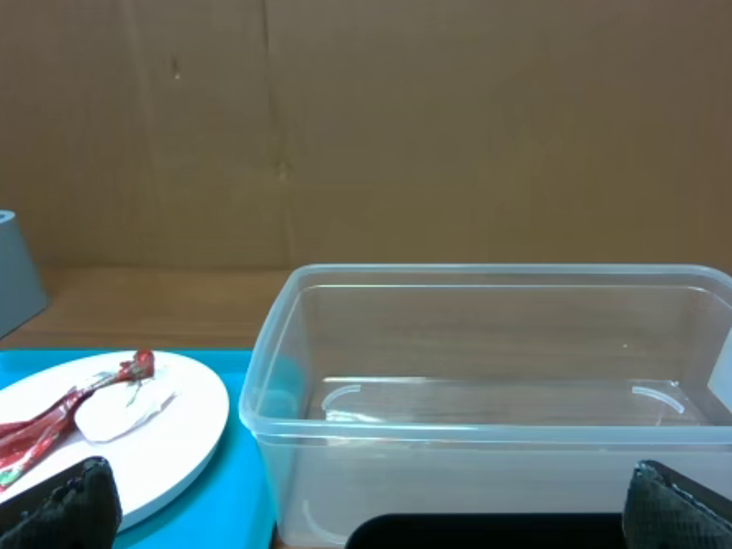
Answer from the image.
How far left or right of the fingertips is the plate @ (161, 453), in centimetres? No need to be exact.
14 centimetres left.
Quick one: fingertip distance to the teal tray @ (197, 548), in centimetres? No need to be exact.
Approx. 24 centimetres.
what depth is the plate @ (161, 453) at
(in centimetres) No need to be exact.
Approx. 35 centimetres.
